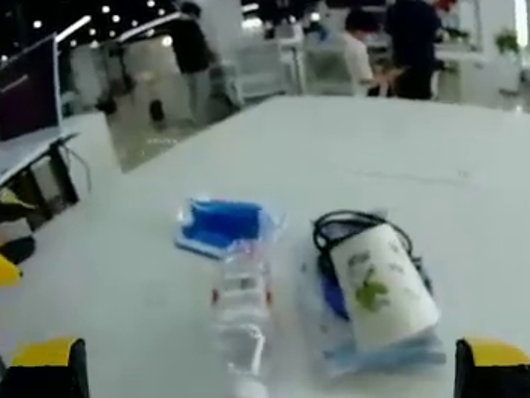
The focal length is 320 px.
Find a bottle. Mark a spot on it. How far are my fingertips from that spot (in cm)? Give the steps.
Where the fingertips would meet: pixel (295, 333), depth ~ 12.8 cm
Bottle: pixel (243, 289), depth ~ 25.5 cm
Ahead = object depth - fingertip depth = 25.5 - 12.8 = 12.7 cm
Right of the fingertips ~ -3.2 cm
Down from the fingertips ~ 1.5 cm
Straight-line distance = sqrt(ahead**2 + right**2 + down**2) = sqrt(12.7**2 + (-3.2)**2 + 1.5**2) = 13.2 cm
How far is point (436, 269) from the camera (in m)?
0.30
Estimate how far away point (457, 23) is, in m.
4.03
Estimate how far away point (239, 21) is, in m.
4.51
